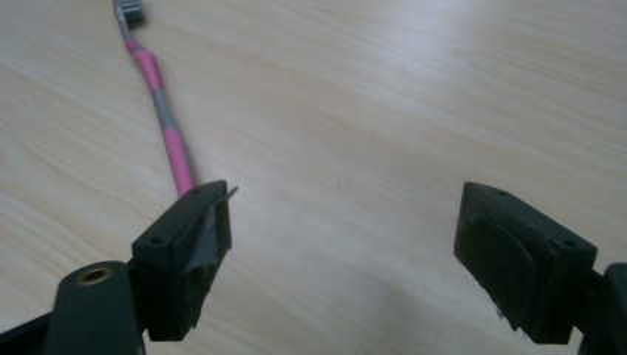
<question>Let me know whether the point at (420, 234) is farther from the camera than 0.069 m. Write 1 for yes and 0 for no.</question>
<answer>1</answer>
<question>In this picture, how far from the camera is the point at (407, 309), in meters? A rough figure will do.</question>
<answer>0.13 m, roughly.</answer>
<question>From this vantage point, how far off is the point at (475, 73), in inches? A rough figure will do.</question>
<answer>8 in or so.</answer>
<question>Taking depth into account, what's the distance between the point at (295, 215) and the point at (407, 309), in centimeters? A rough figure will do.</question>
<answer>approx 6 cm</answer>
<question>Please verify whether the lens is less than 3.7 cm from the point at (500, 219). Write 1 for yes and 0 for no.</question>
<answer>0</answer>
